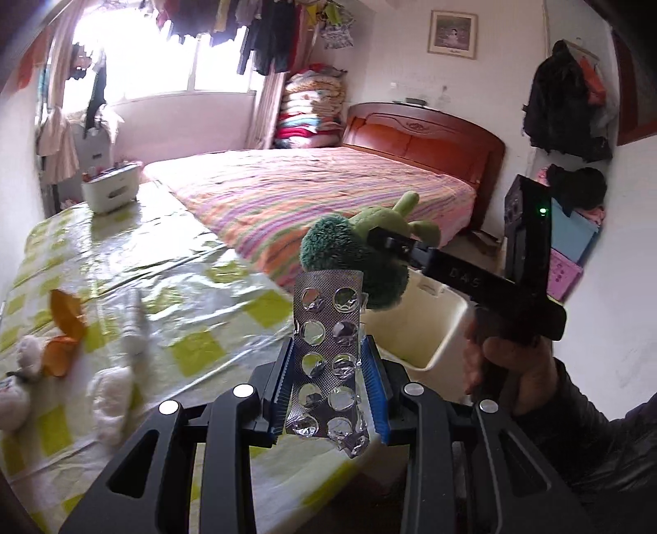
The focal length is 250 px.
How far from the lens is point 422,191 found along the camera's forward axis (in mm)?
1160

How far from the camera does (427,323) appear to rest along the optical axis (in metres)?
0.44

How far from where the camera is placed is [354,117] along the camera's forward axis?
7.680 ft

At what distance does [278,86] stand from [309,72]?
1.346 feet

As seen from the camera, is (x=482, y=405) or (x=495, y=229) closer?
(x=482, y=405)

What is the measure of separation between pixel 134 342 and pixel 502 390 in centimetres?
36.7

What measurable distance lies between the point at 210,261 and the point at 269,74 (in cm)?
274.8

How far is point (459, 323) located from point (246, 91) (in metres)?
3.23

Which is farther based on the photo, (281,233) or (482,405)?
(281,233)

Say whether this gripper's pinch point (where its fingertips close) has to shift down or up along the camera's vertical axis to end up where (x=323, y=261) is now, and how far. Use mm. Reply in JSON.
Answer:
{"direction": "up", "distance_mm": 49}

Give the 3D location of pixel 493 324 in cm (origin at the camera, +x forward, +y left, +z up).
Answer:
(17.0, -13.4, -3.7)

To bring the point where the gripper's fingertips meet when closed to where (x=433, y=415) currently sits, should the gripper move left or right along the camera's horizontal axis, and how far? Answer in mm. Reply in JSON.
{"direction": "right", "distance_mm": 32}

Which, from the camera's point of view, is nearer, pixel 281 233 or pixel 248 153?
pixel 281 233

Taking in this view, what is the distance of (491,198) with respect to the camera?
178.6 cm

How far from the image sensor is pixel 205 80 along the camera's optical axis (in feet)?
6.15

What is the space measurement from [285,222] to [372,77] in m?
2.60

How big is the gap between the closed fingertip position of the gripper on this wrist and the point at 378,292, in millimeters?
104

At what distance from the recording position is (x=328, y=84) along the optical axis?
216.6 cm

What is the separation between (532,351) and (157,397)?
13.44 inches

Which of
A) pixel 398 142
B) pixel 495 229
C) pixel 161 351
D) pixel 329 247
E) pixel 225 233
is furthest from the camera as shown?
pixel 398 142

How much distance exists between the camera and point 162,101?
164.9cm

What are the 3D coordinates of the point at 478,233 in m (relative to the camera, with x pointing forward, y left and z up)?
(1.893, -1.304, 0.391)

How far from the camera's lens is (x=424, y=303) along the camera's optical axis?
440mm

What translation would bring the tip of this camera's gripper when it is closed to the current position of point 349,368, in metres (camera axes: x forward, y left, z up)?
(-0.023, -0.009, -0.005)

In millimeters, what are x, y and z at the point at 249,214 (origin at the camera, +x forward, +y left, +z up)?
(570, 190, 154)

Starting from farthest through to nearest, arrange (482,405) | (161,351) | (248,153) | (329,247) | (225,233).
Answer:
(248,153) > (225,233) > (161,351) > (329,247) > (482,405)

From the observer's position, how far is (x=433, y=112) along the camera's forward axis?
1.79m
